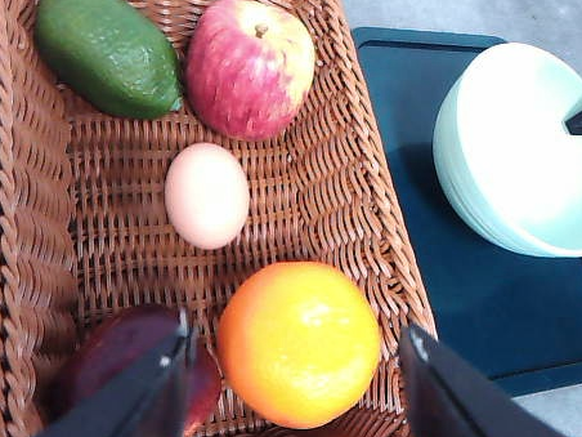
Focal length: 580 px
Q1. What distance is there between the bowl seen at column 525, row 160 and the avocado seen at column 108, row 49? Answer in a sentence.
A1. It's about 11 inches.

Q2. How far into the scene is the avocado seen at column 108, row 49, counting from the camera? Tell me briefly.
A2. About 12 inches from the camera.

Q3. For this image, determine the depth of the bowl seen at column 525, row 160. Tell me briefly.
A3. 16 inches or so.

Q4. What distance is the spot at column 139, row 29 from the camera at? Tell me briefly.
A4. About 12 inches from the camera.

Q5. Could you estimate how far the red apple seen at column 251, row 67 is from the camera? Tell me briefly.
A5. Roughly 12 inches from the viewpoint.

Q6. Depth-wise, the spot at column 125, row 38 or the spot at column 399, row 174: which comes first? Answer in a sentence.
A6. That would be the spot at column 125, row 38.

